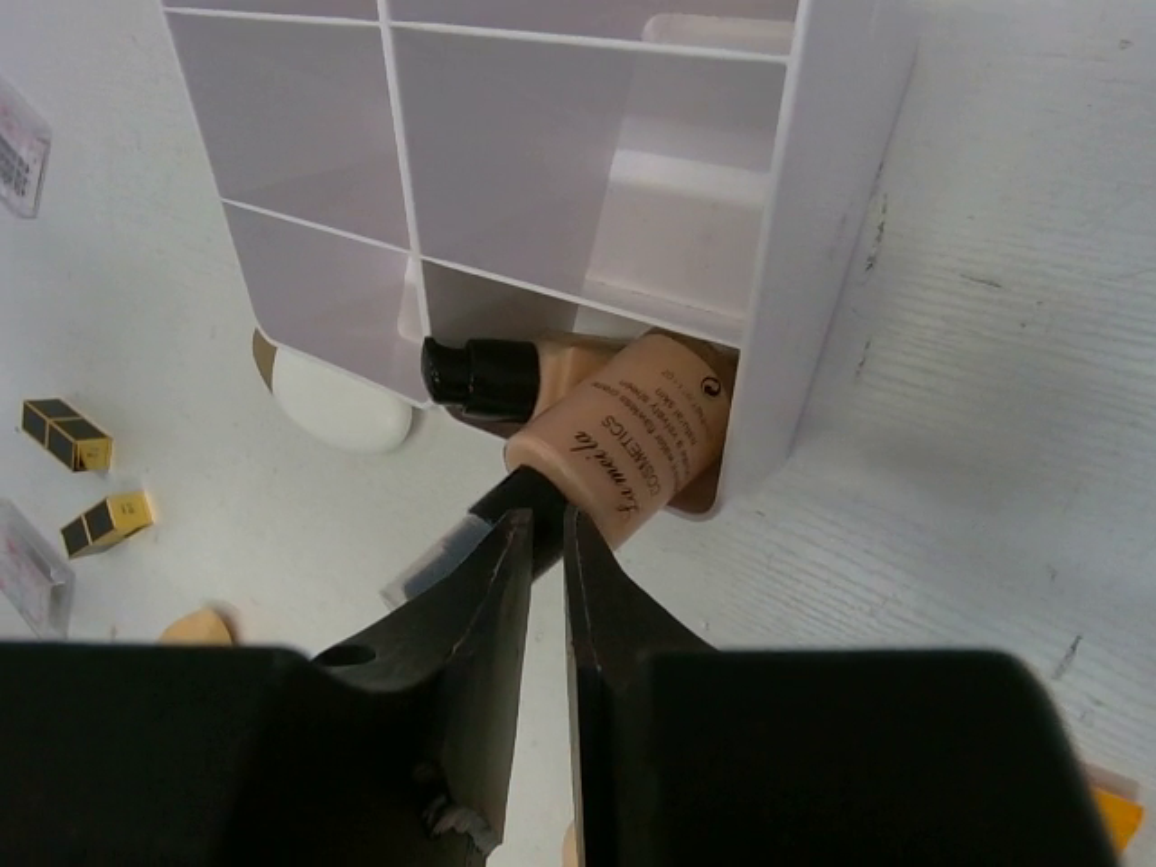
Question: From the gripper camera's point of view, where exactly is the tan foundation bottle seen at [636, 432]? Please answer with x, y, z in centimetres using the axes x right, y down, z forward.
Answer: (1.3, -0.3, 15.9)

